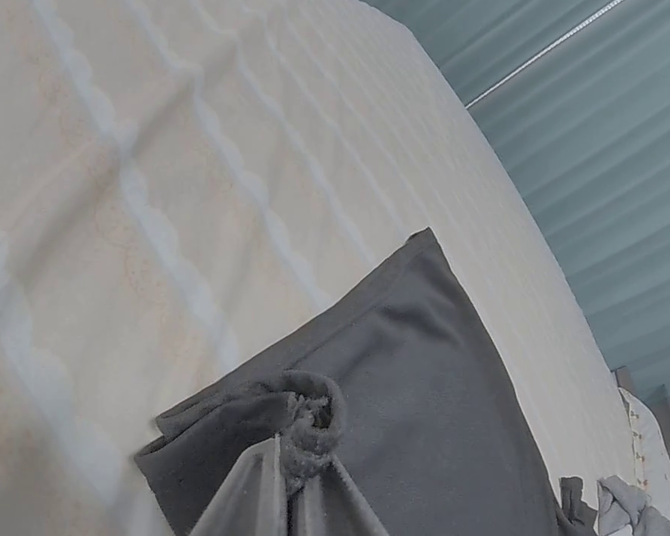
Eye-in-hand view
Question: Where along the depth axis is point x=596, y=47, counting from the camera?
A: 12 in
B: 45 in
C: 87 in
D: 23 in
Answer: B

Question: Estimate depth: point x=519, y=66.
A: 102 in
B: 12 in
C: 50 in
D: 25 in
Answer: C

Question: Is point x=501, y=115 more distant from the camera than 100 in?
A: No
B: Yes
Answer: A

Question: How far into the scene is point x=630, y=293, counting from the camera?
A: 26 in
B: 117 in
C: 246 in
D: 55 in
Answer: D

Question: Which is further into the scene, point x=33, y=362 or point x=128, y=125?
A: point x=128, y=125
B: point x=33, y=362
Answer: A

Question: Find out if point x=163, y=121 is farther than 12 in from the camera
A: No
B: Yes
Answer: A

Question: How far do you reckon point x=630, y=293 is from point x=33, y=362?
A: 72 in
B: 35 in
C: 149 in
D: 304 in
Answer: A

